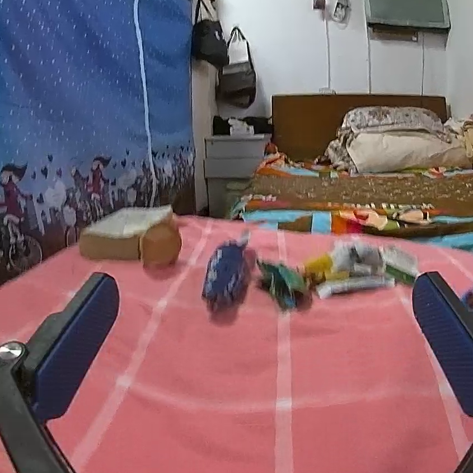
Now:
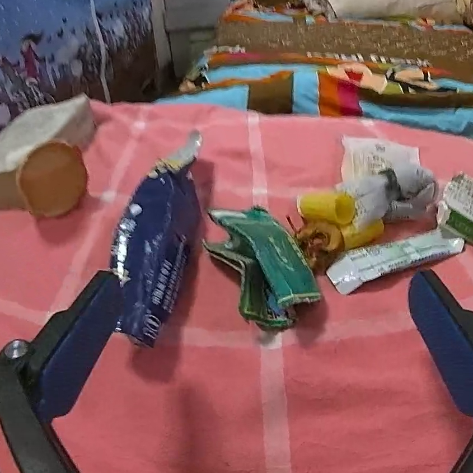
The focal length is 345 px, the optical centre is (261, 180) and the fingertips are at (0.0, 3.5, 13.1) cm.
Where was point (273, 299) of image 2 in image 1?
[289, 294]
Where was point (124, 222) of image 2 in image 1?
[214, 259]
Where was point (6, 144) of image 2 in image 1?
[119, 223]
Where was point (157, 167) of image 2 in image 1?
[229, 242]
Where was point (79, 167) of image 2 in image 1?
[178, 240]
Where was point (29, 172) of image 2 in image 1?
[149, 236]
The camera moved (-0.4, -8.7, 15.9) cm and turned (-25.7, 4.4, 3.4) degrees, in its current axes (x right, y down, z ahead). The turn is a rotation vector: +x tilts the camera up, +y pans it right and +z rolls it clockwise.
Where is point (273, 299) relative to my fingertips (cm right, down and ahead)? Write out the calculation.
In image 1: (289, 294)
Lens distortion: small
With the camera's turn undone = (289, 294) rotated by (25.7, -4.4, -3.4) degrees = (263, 134)
Disparity in y = 134 − 299 = -165 px
Pixels from centre = 134 − 180 = -46 px
Depth = (focal length × move down − pixels from centre × move ahead) / disparity = (345 × (-8.7) − (-46) × 15.9) / (-165) = (-3001.5 − (-731.4)) / (-165) = -2270.1 / (-165) = 13.8 cm
Right of the camera ≈ 0.5 cm
Down from the camera ≈ 5.0 cm
From the fingertips = (right, down, depth) − fingertips = (0.5, 5.0, 13.8) − (0.0, 3.5, 13.1) = (0.5, 1.5, 0.7) cm
Between the fingers? maybe
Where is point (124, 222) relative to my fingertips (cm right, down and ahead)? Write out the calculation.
In image 1: (214, 259)
Lens distortion: small
With the camera's turn undone = (214, 259) rotated by (25.7, -4.4, -3.4) degrees = (187, 105)
Disparity in y = 105 − 222 = -117 px
Pixels from centre = 105 − 180 = -75 px
Depth = (focal length × move down − pixels from centre × move ahead) / disparity = (345 × (-8.7) − (-75) × 15.9) / (-117) = (-3001.5 − (-1192.5)) / (-117) = -1809 / (-117) = 15.5 cm
Right of the camera ≈ -6.5 cm
Down from the camera ≈ 2.0 cm
From the fingertips = (right, down, depth) − fingertips = (-6.5, 2.0, 15.5) − (0.0, 3.5, 13.1) = (-6.5, -1.5, 2.4) cm
Between the fingers? no
